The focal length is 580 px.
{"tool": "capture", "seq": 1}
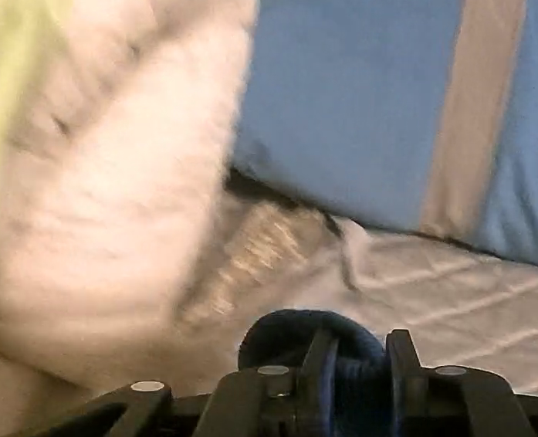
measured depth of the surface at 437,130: 38.7 cm
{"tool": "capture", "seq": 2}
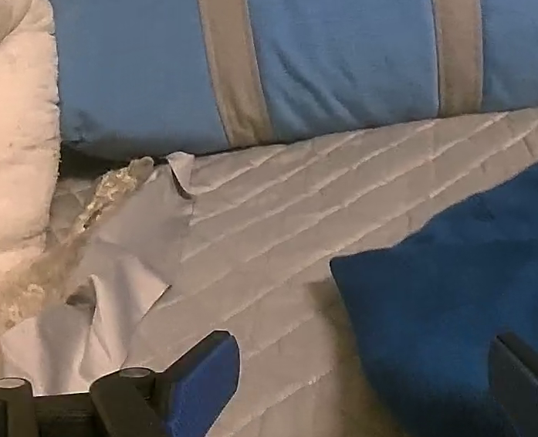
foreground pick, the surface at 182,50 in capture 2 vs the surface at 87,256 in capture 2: the surface at 87,256 in capture 2
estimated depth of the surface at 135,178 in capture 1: 34.2 cm
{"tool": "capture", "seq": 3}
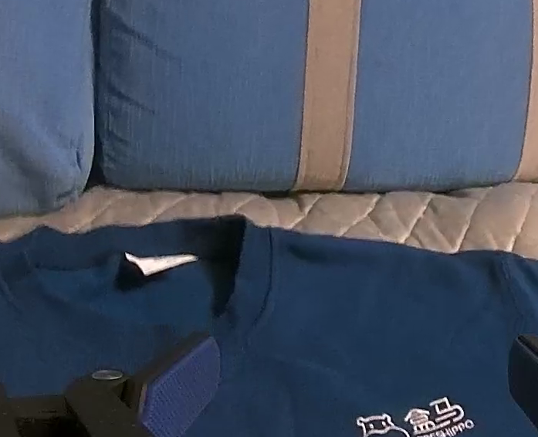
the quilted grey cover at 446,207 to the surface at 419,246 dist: 5.6 cm
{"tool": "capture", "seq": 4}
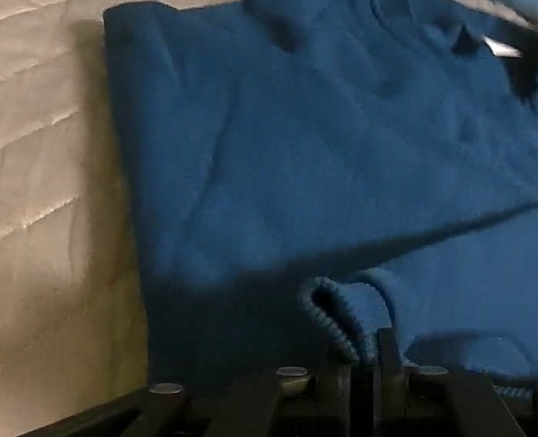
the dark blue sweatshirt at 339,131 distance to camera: 26.5 cm
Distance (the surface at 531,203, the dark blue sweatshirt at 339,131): 12.0 cm
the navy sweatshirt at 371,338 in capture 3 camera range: 33.4 cm
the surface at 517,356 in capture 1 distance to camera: 35.3 cm
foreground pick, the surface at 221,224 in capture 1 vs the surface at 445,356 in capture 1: the surface at 445,356 in capture 1
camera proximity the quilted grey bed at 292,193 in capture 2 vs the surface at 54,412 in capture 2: the surface at 54,412 in capture 2
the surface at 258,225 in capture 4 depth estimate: 22.2 cm
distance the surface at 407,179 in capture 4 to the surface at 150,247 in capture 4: 12.7 cm
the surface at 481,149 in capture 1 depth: 38.1 cm
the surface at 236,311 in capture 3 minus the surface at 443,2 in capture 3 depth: -10.5 cm
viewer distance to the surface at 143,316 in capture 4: 20.8 cm
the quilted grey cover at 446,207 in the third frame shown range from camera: 47.5 cm
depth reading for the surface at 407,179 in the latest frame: 26.2 cm
